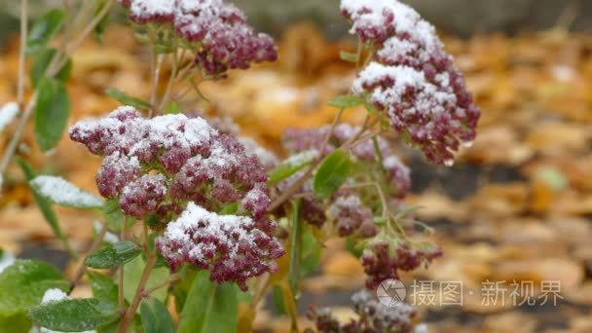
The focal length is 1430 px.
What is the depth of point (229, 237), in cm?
61.7
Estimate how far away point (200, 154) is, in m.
0.63
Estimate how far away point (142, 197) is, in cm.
61.6
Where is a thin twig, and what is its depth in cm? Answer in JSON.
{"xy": [309, 170], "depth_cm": 75.5}
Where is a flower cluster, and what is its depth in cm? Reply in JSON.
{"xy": [183, 180], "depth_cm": 62.3}
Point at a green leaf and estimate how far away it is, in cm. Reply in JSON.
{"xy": [42, 202], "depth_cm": 89.1}
